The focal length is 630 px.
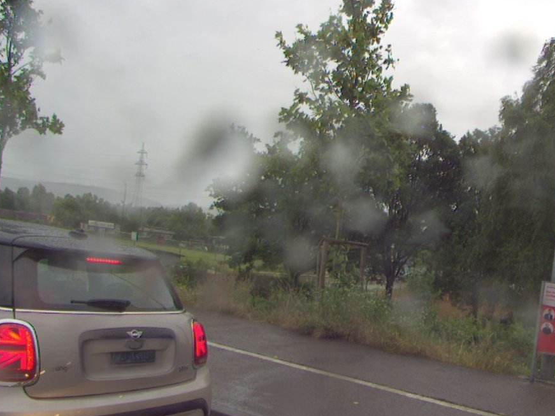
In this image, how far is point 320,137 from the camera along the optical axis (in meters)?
12.0

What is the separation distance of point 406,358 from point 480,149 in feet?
86.8

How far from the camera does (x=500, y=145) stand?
32.5 meters

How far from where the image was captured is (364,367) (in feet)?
24.7

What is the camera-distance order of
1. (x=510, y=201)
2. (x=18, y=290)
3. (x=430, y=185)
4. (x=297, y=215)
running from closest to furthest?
(x=18, y=290) < (x=510, y=201) < (x=430, y=185) < (x=297, y=215)

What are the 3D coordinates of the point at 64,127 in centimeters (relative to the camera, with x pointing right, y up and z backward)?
(-562, 203, -1825)

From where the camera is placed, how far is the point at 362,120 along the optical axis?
34.1ft

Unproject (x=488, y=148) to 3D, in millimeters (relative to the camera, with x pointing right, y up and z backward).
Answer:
(11233, 3132, -32581)

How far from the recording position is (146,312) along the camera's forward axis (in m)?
3.91

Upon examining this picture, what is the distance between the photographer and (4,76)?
1864 centimetres

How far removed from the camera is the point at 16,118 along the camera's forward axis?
18.8m

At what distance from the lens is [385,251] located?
39284 mm

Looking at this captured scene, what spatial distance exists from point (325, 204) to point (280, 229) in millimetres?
4871

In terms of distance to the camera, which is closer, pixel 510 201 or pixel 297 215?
pixel 510 201

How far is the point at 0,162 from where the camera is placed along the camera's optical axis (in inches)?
738

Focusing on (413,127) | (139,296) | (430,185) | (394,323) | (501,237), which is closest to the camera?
(139,296)

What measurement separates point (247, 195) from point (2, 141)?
2793 centimetres

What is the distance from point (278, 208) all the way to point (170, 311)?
122 ft

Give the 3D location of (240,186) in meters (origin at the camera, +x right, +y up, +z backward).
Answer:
(-2.40, 1.41, -44.89)

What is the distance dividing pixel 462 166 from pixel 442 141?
7.17 feet

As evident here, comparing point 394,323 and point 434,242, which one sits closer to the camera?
point 394,323

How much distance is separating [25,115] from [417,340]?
13.5m

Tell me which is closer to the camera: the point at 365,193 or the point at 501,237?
the point at 501,237
